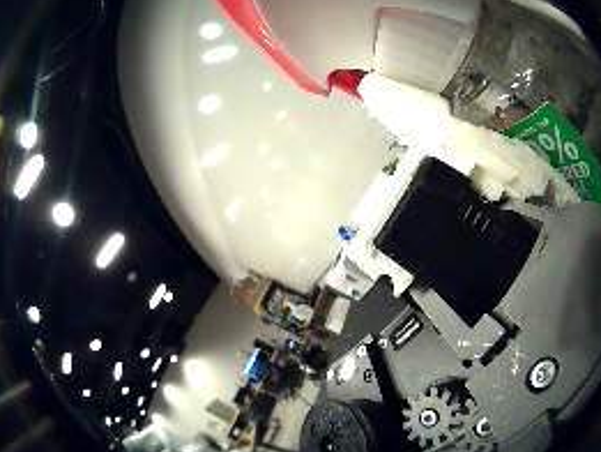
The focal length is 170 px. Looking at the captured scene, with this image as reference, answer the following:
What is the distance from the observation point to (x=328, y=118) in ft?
2.007

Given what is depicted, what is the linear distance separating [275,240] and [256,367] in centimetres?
419.7

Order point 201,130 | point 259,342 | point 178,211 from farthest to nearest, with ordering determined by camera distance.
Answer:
1. point 259,342
2. point 178,211
3. point 201,130

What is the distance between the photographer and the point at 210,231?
2.690 m

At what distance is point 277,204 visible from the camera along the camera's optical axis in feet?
3.887

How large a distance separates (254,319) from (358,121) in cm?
632.2

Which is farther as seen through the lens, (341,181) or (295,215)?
(295,215)

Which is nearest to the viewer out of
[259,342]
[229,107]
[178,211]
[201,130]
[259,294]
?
[229,107]

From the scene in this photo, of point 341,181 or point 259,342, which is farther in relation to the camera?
point 259,342

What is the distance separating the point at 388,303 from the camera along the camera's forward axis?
533mm

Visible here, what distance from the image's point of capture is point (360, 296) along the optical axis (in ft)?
2.506

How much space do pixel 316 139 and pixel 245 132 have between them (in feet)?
1.407

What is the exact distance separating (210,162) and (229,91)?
636mm

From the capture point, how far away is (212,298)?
5.899 m

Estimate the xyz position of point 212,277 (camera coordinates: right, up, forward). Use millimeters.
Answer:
(-3200, -1876, 5953)

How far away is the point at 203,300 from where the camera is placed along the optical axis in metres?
5.705

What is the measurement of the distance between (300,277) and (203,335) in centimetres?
545.5

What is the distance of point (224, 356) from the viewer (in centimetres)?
456.2

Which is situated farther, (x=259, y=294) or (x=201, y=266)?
(x=201, y=266)

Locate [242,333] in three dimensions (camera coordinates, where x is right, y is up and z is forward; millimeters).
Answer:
(-1967, -3500, 5143)

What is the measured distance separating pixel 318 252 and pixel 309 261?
0.219 m

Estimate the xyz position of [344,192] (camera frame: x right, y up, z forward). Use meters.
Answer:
(0.216, 0.167, 0.842)

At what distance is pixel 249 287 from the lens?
8.107 ft
